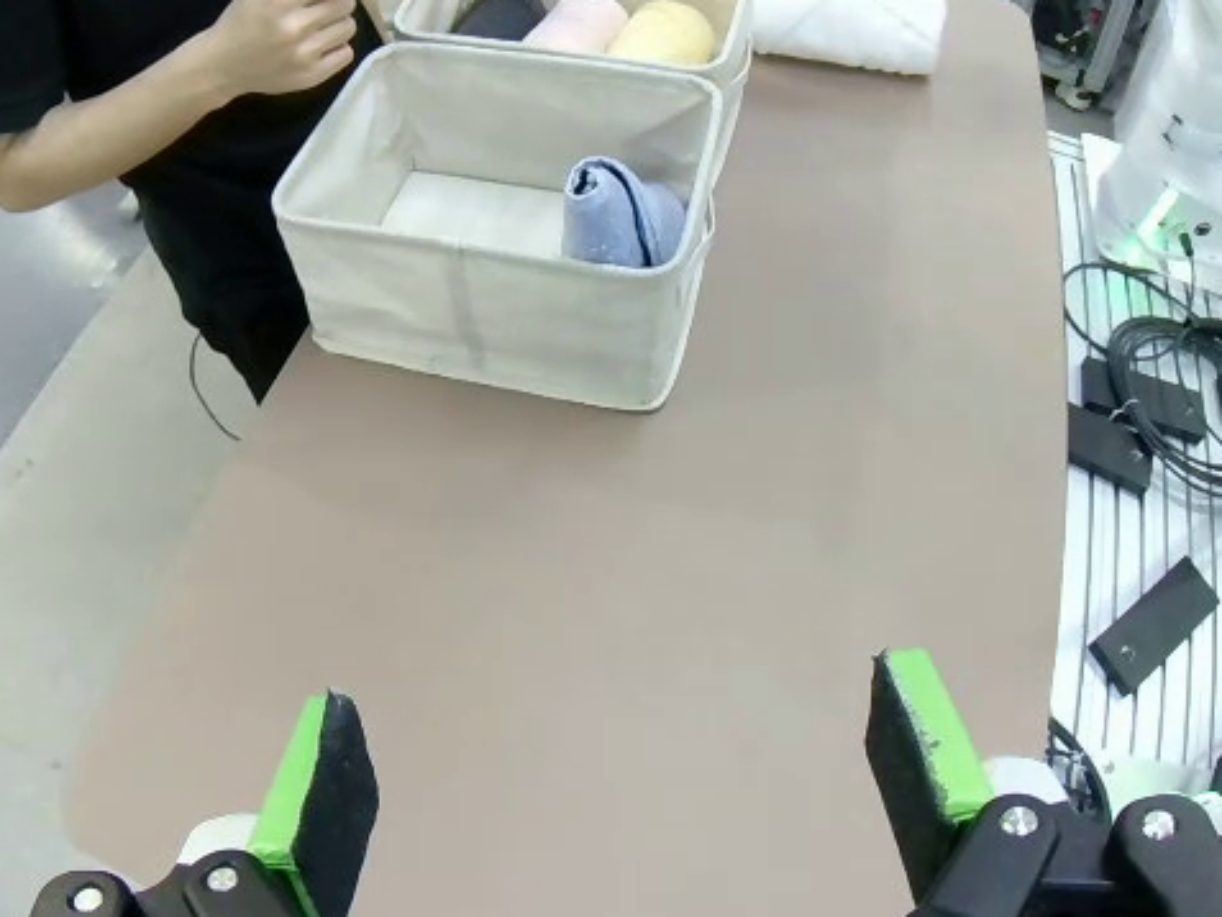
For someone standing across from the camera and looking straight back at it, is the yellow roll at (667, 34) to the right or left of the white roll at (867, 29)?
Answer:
right
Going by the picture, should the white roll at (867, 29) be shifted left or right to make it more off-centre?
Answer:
right
